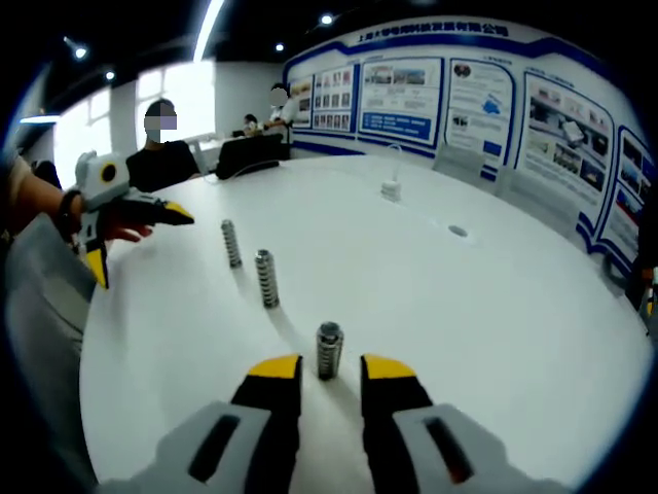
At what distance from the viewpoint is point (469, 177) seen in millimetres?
1478

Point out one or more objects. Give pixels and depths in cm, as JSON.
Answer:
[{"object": "table", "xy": [350, 237], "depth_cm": 30.7}]

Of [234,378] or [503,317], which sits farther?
[503,317]

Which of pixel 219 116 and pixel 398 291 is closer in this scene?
pixel 398 291

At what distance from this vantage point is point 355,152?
279.1cm

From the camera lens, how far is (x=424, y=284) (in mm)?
230

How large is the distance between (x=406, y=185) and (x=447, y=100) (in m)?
1.796

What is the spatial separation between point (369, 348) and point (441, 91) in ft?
7.746

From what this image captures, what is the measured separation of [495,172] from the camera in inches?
55.92

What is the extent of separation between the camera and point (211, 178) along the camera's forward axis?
58.9 centimetres

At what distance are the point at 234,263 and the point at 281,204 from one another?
0.649 feet

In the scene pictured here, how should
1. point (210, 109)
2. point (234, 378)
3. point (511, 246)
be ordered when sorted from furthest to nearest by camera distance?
point (210, 109) > point (511, 246) > point (234, 378)

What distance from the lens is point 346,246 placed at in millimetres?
286

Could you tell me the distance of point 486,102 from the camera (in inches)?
45.98

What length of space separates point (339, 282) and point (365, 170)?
59.0 cm

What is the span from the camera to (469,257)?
0.931ft

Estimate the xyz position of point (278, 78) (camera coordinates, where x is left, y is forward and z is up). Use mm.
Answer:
(1186, 3456, 3829)

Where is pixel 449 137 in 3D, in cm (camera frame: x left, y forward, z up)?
(-113.6, 165.3, 113.6)
